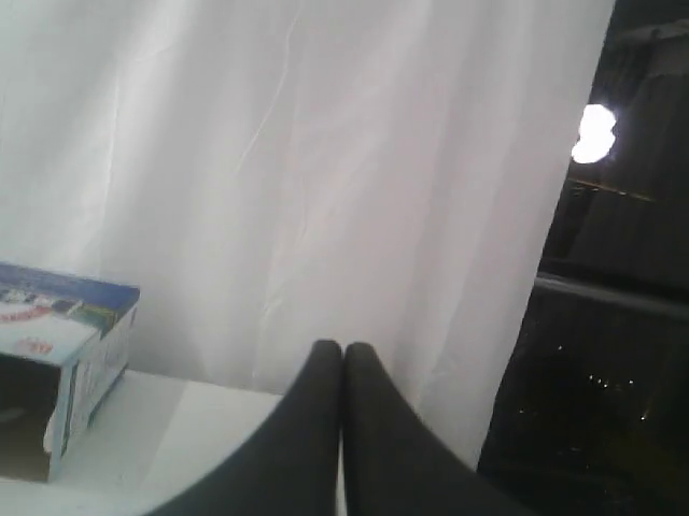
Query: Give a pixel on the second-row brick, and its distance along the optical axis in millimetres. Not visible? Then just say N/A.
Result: N/A
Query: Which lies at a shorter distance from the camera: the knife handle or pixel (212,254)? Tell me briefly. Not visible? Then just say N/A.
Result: N/A
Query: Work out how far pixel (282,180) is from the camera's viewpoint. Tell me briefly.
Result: Estimated at 741 mm.
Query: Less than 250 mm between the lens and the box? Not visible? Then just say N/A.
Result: No.
